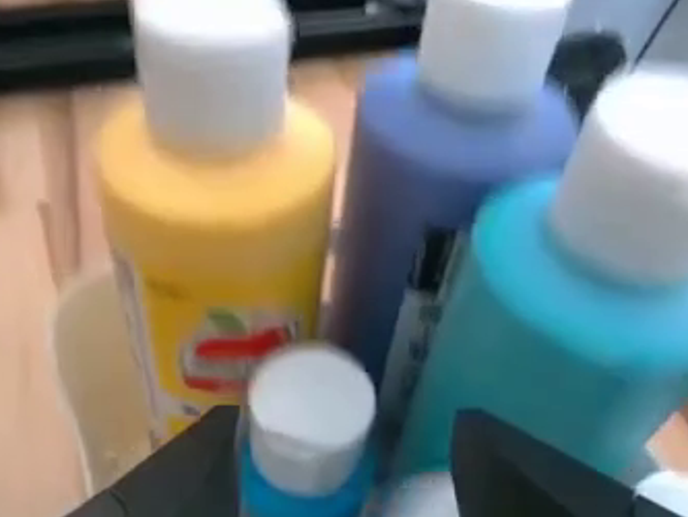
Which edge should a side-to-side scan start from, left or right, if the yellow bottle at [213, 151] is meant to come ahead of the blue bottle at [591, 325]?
Left.
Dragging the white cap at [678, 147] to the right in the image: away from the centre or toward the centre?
Away from the centre.
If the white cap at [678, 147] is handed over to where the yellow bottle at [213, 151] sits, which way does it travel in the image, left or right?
Left.
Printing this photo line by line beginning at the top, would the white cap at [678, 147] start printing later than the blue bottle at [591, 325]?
No.
